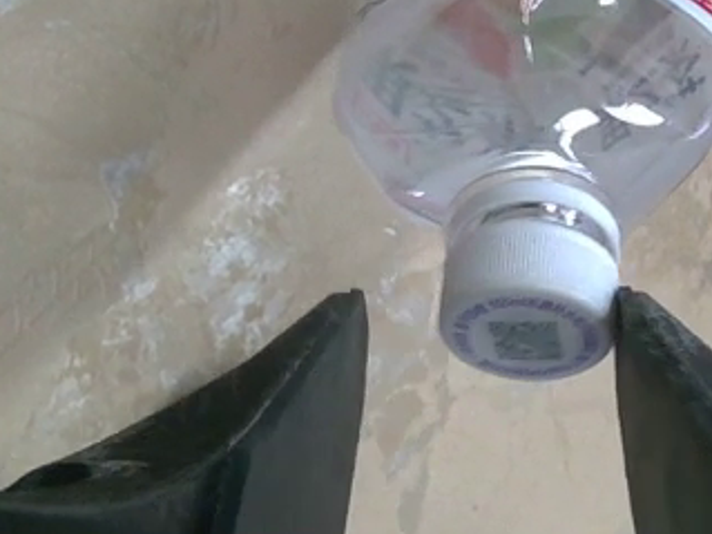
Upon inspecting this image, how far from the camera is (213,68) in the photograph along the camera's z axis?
0.346 meters

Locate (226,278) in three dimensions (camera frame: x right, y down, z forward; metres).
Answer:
(-0.049, 0.004, 0.351)

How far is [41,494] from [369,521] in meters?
0.329

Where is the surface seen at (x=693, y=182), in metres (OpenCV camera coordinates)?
(0.197, -0.049, 0.491)

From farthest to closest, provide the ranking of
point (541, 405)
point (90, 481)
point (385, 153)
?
1. point (541, 405)
2. point (385, 153)
3. point (90, 481)

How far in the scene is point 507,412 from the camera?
423mm

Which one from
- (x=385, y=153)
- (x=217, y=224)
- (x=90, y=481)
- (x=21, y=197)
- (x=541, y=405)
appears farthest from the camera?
(x=541, y=405)

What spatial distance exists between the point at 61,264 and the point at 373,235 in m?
0.126

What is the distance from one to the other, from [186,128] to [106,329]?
0.079 m

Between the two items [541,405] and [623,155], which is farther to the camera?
[541,405]

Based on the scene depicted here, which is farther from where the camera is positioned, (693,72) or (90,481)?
(693,72)

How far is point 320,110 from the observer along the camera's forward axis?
369 mm

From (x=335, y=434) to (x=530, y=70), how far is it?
73 mm

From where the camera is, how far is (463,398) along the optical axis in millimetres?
409

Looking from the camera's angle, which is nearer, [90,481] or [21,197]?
[90,481]

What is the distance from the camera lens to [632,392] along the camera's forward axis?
12.0cm

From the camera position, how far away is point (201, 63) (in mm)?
343

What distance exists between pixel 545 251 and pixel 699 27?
59mm

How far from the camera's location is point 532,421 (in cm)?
43.1

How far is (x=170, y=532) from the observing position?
0.216 ft

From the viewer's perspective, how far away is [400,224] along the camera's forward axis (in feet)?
1.284

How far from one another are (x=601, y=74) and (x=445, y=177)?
0.118ft

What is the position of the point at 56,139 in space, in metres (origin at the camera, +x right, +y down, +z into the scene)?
(-0.102, -0.044, 0.319)
